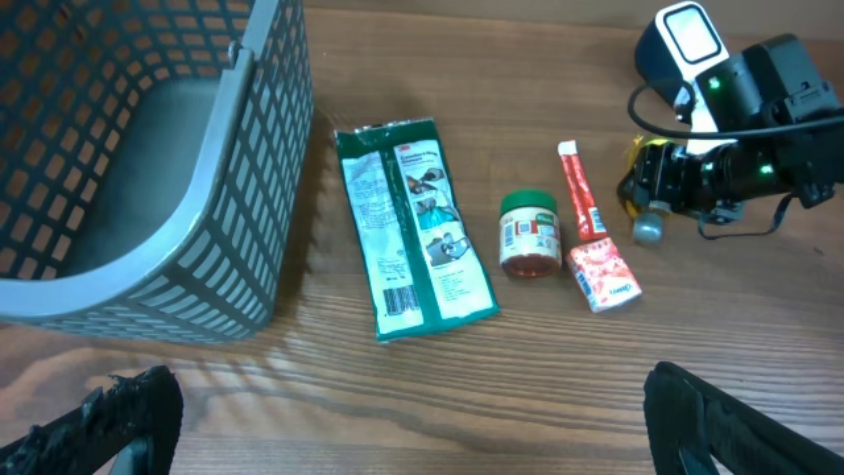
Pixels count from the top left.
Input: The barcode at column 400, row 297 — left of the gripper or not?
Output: yes
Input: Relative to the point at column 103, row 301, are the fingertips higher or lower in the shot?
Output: In the shot, the fingertips appear lower than the point at column 103, row 301.
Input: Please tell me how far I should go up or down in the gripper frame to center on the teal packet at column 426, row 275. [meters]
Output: You'd move 0.180 meters down.
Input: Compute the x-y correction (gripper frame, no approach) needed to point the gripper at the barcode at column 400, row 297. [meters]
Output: It's 0.026 meters left and 0.195 meters down in the gripper's frame.
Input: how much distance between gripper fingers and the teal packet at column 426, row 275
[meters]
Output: Around 0.393 meters, I'd say.
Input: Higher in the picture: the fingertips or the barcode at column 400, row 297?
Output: In the picture, the barcode at column 400, row 297 appears higher than the fingertips.
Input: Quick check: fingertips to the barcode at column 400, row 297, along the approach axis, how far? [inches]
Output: Approx. 12.9 inches.
